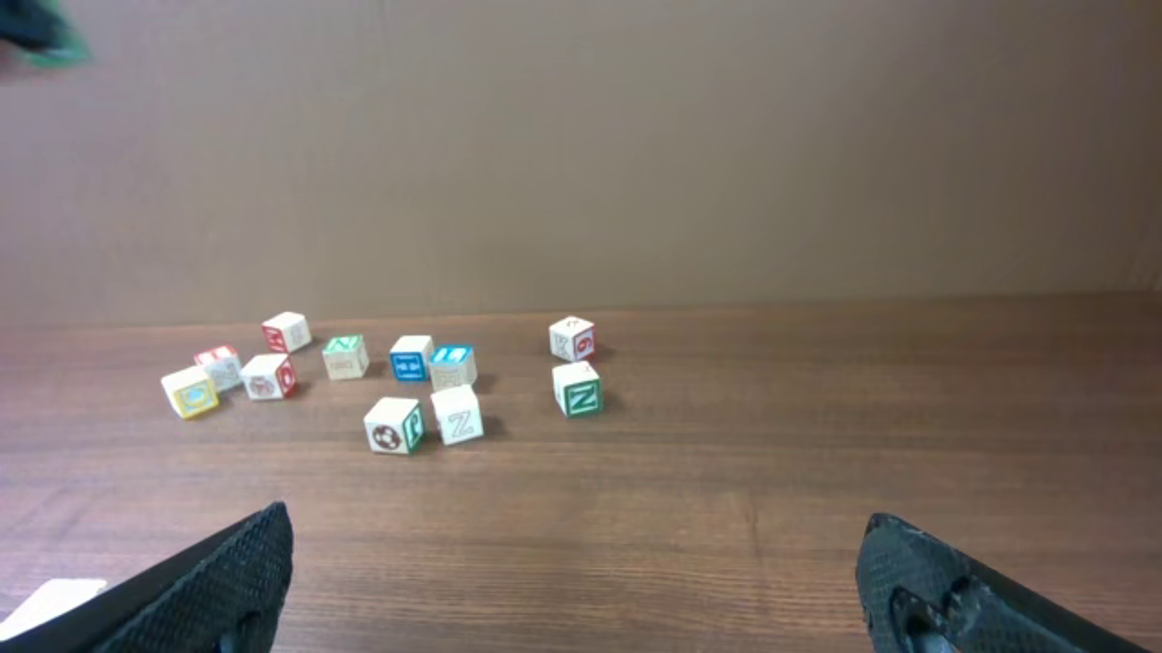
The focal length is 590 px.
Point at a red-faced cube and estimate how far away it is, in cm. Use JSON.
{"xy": [267, 372], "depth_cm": 50.0}
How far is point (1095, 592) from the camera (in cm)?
28.4
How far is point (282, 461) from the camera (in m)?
0.430
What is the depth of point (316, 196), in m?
0.612
